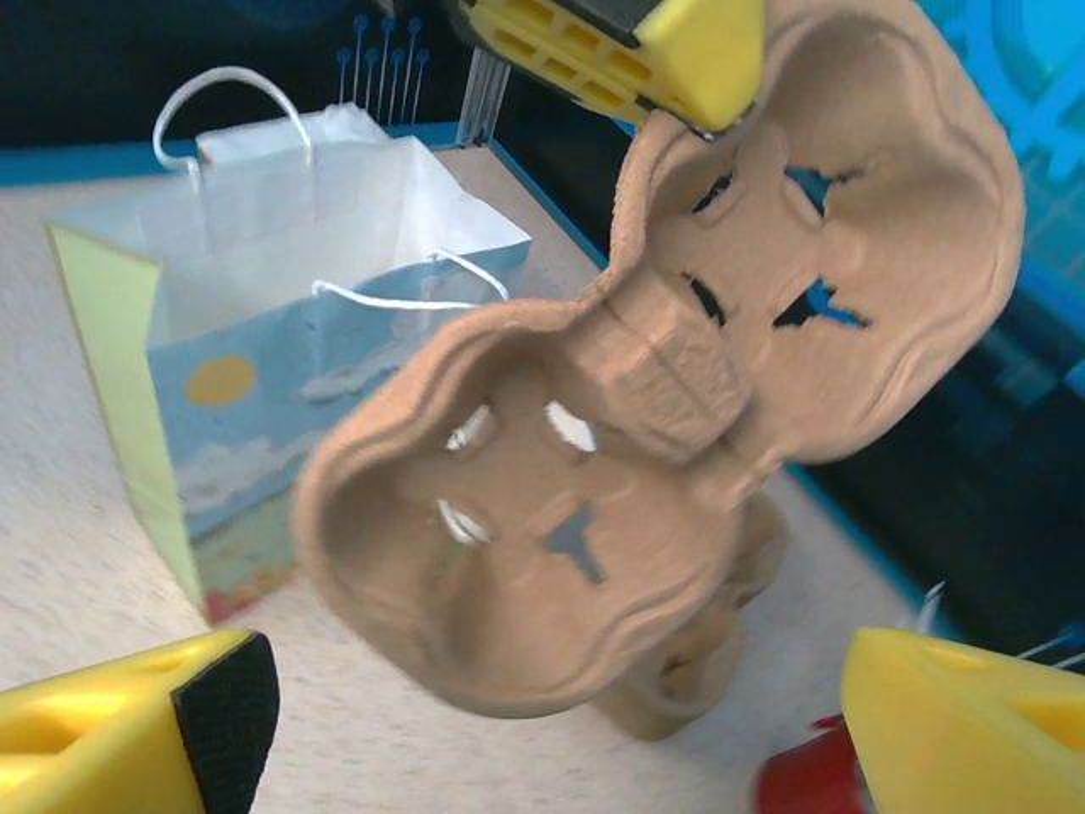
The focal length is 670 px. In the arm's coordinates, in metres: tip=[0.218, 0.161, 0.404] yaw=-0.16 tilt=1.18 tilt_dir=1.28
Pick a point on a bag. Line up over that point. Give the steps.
Bag: at (256, 375)
Spot straight below the gripper: below the image
Offset right in the image ~ -0.090 m
Offset up in the image ~ 0.177 m
Image right, in the arm's axes = (cos(yaw), sin(yaw)) = (cos(-0.16), sin(-0.16)) = (0.987, -0.159)
Image up, in the arm's axes = (-sin(yaw), cos(yaw)) = (0.159, 0.987)
Move = offset right * image right + offset up * image up = -0.090 * (0.987, -0.159) + 0.177 * (0.159, 0.987) = (-0.061, 0.189) m
Goal = tip + move = (0.218, 0.161) + (-0.061, 0.189) = (0.157, 0.350) m
Distance to move = sqrt((-0.061)**2 + 0.189**2) = 0.199 m
Already lined up (within 0.02 m)? 0.199 >= 0.02, so no
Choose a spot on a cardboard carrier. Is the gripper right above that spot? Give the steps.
Cardboard carrier: at (678, 390)
Spot straight below the gripper: below the image
Offset right in the image ~ 0.039 m
Offset up in the image ~ 0.077 m
Image right, in the arm's axes = (cos(yaw), sin(yaw)) = (cos(-0.16), sin(-0.16)) = (0.987, -0.159)
Image up, in the arm's axes = (-sin(yaw), cos(yaw)) = (0.159, 0.987)
Move = offset right * image right + offset up * image up = 0.039 * (0.987, -0.159) + 0.077 * (0.159, 0.987) = (0.051, 0.070) m
Goal = tip + move = (0.218, 0.161) + (0.051, 0.070) = (0.269, 0.231) m
Distance to move = sqrt(0.051**2 + 0.070**2) = 0.087 m
Lined up (within 0.02 m)? 0.087 >= 0.02, so no
